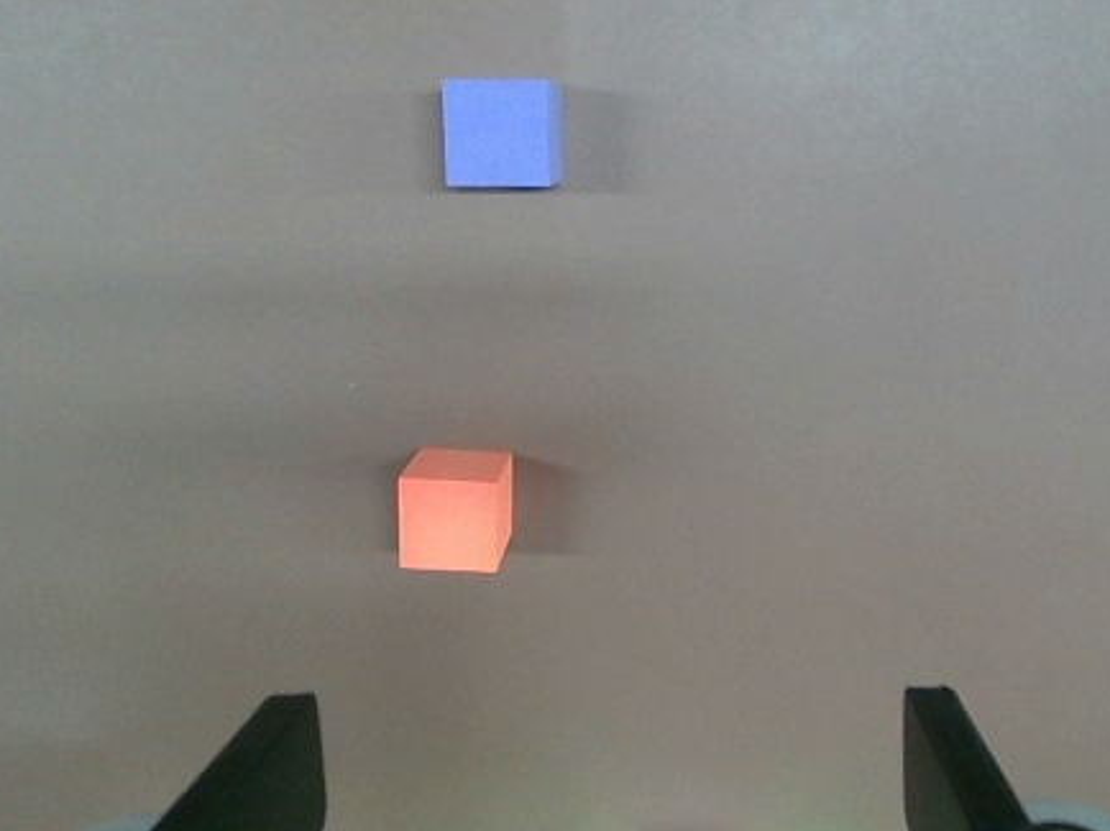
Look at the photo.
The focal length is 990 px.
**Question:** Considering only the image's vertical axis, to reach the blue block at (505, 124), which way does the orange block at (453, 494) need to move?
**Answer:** up

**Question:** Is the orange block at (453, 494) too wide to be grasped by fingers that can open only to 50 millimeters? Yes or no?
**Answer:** yes

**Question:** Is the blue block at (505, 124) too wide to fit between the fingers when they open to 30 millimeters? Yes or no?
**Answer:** yes

